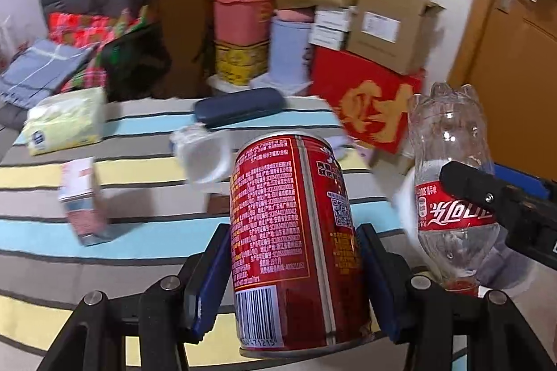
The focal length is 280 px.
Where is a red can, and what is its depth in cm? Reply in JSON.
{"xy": [296, 238], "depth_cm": 8.5}
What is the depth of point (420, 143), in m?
0.16
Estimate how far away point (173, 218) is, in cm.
25.0
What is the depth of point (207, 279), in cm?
7.9
